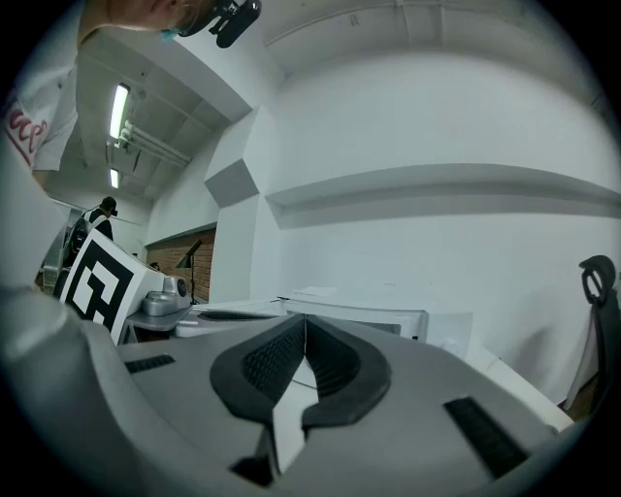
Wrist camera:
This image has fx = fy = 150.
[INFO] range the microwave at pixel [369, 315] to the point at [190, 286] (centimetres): 183.0
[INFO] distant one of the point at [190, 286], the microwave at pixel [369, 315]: point at [190, 286]
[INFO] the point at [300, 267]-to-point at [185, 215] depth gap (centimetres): 63.7
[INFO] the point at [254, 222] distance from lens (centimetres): 71.8
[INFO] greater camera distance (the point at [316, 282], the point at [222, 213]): point at [222, 213]
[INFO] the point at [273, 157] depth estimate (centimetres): 80.3
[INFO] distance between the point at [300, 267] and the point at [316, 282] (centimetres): 12.4
